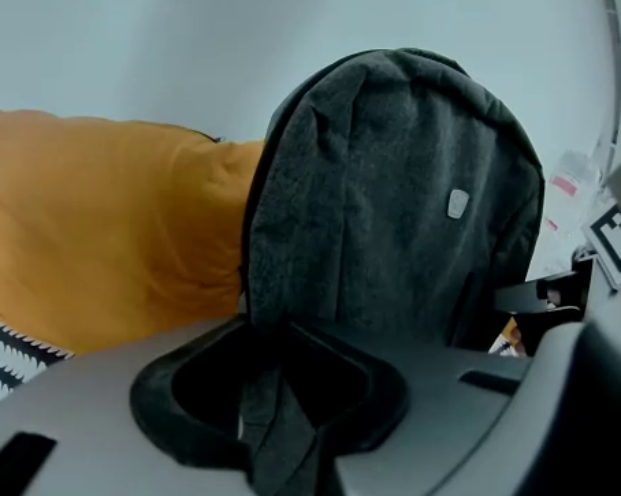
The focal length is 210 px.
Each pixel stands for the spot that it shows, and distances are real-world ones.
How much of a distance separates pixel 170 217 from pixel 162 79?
0.816 ft

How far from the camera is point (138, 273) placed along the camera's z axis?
0.196 metres

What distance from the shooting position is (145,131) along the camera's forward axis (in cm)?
17.8

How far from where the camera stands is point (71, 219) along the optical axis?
14.2 centimetres

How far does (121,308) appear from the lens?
191mm

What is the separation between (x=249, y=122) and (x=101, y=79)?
0.283m

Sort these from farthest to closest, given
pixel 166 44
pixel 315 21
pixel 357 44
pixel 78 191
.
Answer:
pixel 357 44 > pixel 315 21 > pixel 166 44 > pixel 78 191

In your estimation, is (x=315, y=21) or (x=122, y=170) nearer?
(x=122, y=170)

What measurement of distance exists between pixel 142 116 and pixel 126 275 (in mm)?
271

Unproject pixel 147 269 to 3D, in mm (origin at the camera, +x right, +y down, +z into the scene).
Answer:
(-191, 34, 200)

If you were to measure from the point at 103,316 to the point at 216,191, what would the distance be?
0.730 feet

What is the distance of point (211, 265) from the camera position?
0.242 metres

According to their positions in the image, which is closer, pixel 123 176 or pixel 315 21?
pixel 123 176

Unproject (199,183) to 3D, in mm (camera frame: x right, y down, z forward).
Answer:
(-130, -74, 211)

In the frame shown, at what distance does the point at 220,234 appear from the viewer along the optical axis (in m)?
0.238

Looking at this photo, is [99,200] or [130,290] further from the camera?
[130,290]

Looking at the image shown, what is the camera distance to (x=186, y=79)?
0.223 m

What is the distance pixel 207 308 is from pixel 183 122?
0.308 m

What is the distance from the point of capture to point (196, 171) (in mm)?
208

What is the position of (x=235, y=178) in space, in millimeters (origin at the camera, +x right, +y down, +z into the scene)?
(-97, -92, 250)

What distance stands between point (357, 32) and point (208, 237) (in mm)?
426

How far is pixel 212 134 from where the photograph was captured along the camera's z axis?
294 millimetres

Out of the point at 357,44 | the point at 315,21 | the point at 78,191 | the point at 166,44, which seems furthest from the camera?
the point at 357,44
